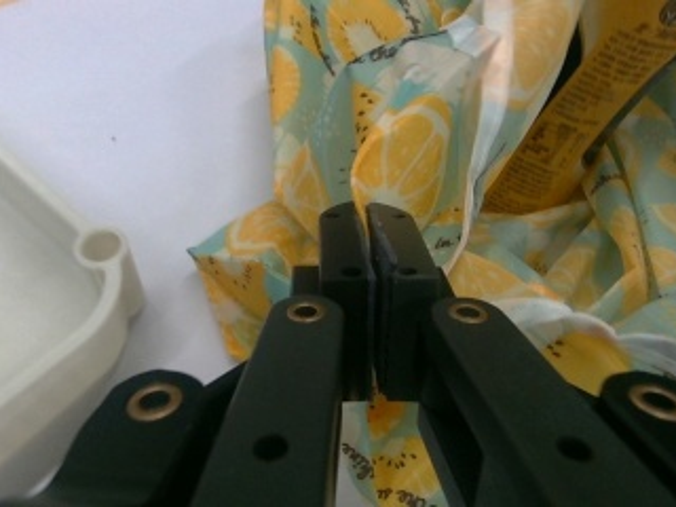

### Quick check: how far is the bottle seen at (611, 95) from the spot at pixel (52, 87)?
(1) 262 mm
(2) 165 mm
(1)

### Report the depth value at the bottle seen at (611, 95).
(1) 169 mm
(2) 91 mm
(1)

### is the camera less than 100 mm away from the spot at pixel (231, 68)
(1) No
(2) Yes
(1)

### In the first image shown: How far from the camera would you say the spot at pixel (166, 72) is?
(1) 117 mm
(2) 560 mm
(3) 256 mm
(3)

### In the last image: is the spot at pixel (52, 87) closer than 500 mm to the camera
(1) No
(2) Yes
(2)

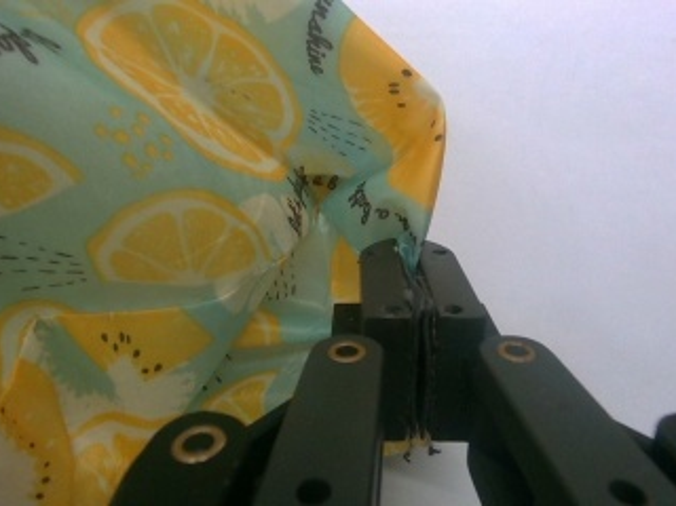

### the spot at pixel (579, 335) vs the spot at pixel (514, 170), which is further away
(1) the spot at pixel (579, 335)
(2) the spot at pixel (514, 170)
(2)

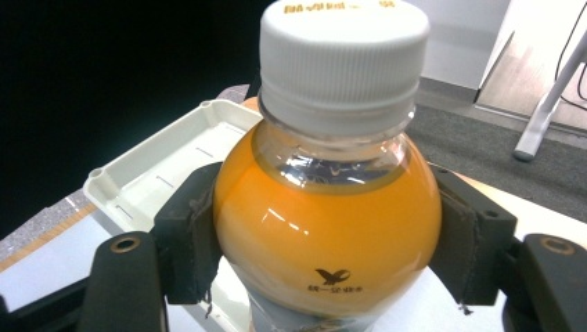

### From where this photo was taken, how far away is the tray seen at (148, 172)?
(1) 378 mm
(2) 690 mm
(1)

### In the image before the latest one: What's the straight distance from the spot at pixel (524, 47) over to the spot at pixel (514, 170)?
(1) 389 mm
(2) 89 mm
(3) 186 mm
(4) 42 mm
(2)

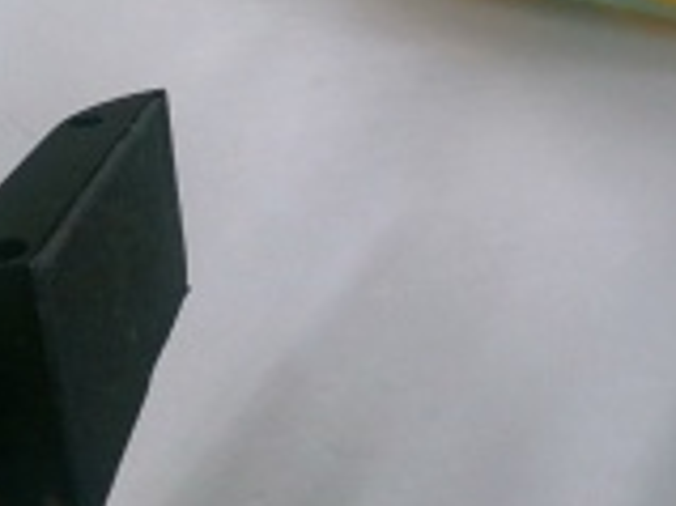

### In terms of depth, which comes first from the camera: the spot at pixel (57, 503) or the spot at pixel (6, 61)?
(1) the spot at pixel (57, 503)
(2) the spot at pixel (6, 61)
(1)

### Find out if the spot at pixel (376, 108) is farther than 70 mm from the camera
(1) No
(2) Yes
(2)

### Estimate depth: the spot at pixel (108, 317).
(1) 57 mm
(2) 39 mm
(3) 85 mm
(3)

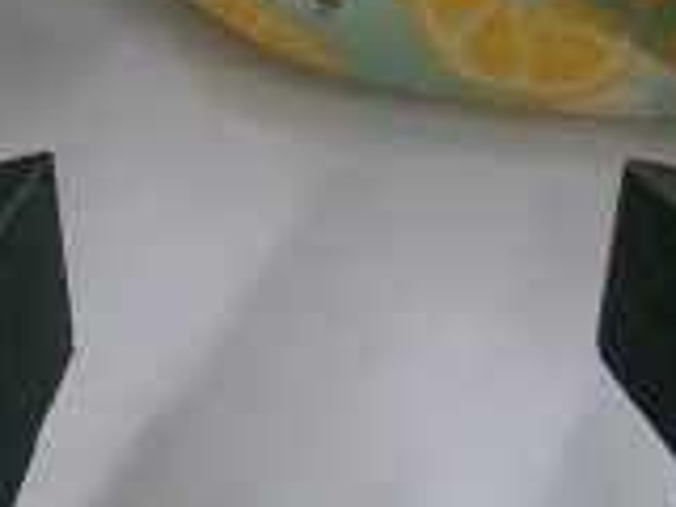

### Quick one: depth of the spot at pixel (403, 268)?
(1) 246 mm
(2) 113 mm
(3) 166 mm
(3)

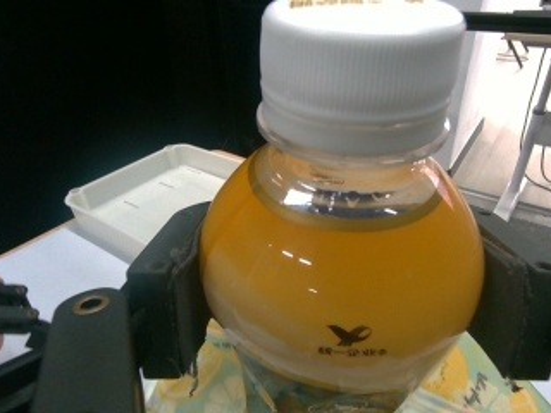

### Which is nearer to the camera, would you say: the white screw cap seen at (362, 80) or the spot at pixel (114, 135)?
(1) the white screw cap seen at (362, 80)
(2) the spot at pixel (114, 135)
(1)

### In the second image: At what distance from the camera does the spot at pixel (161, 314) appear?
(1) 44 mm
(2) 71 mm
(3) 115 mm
(3)

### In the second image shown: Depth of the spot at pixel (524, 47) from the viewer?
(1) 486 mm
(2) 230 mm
(2)

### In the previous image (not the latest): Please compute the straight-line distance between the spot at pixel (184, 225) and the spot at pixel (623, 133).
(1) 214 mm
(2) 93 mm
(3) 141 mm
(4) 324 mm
(2)

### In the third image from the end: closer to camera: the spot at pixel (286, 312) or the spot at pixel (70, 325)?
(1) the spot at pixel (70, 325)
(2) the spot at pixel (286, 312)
(1)

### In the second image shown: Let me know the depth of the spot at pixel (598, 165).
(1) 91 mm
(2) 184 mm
(2)

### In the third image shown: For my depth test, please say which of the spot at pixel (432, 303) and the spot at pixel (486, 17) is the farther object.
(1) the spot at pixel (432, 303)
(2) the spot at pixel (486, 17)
(2)

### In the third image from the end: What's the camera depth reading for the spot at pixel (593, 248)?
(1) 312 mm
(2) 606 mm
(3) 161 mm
(3)

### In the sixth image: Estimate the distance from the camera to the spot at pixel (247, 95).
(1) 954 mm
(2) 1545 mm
(2)

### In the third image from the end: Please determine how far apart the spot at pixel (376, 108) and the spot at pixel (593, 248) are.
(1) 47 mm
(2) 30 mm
(1)

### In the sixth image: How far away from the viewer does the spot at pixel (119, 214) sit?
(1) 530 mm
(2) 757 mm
(1)

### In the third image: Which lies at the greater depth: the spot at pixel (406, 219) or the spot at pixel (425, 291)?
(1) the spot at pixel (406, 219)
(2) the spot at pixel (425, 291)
(2)

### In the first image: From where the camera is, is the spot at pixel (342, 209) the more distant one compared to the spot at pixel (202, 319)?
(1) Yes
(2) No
(2)

